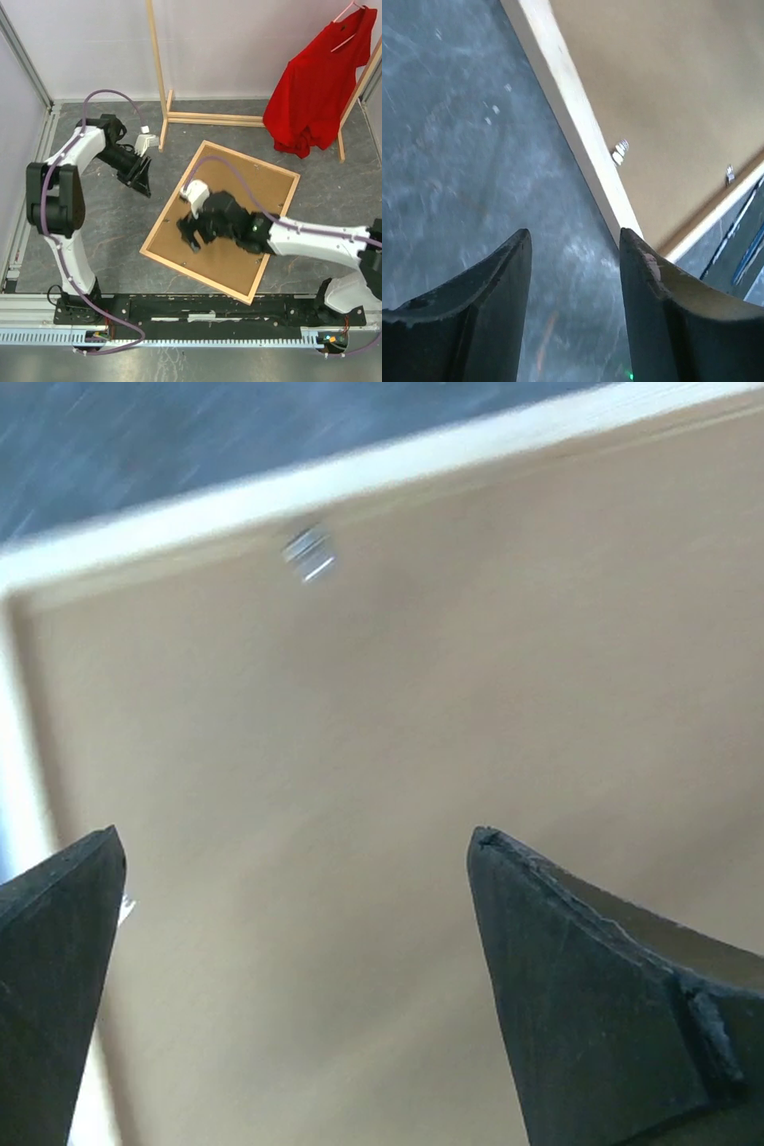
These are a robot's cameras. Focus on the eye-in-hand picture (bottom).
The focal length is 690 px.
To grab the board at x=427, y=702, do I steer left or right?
right
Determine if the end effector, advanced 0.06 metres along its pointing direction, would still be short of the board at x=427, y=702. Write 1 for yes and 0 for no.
1
